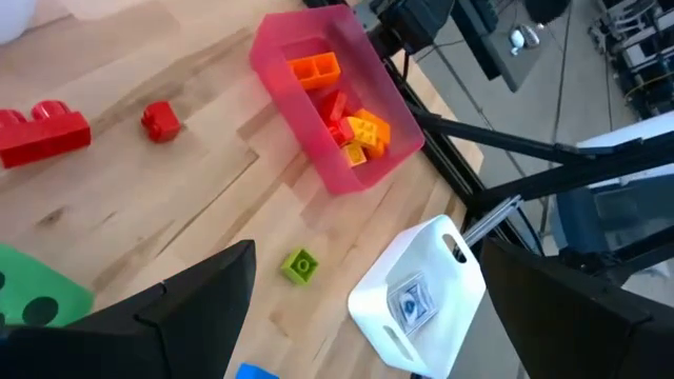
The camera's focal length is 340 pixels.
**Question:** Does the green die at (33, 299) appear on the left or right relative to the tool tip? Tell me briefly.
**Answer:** Hmm, left.

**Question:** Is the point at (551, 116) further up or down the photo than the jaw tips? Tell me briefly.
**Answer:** In the photo, the point at (551, 116) appears further up.

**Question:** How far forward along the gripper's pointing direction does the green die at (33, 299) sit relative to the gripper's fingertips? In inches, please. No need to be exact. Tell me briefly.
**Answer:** 3 in.

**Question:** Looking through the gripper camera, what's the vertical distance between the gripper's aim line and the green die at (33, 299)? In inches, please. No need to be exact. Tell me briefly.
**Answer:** 3 in down.

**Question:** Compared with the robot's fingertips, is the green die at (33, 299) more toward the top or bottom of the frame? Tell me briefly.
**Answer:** The green die at (33, 299) is nearer the bottom of the frame than the robot's fingertips.

